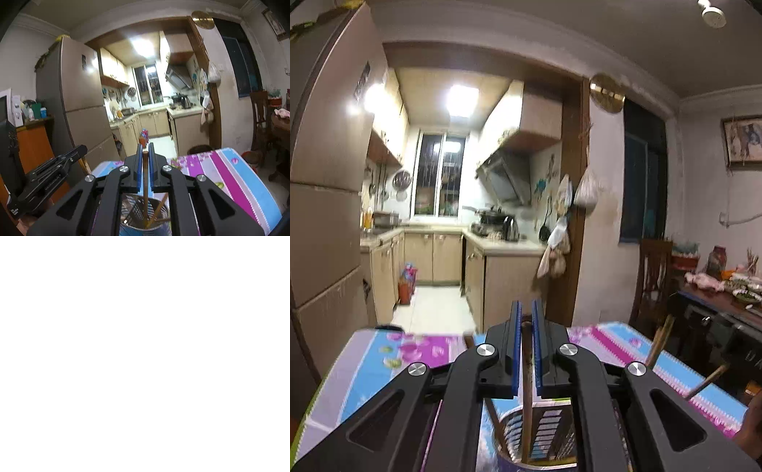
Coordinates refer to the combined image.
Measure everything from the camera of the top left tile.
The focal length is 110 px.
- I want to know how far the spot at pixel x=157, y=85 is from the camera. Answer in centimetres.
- 338.9cm
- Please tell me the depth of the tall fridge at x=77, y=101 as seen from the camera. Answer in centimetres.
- 78.1cm
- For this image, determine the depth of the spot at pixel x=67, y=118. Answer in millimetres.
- 661mm
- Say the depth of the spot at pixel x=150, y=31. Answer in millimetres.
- 1256mm
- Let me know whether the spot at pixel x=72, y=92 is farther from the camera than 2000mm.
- no
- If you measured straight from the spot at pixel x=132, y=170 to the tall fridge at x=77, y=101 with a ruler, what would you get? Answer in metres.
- 0.908m
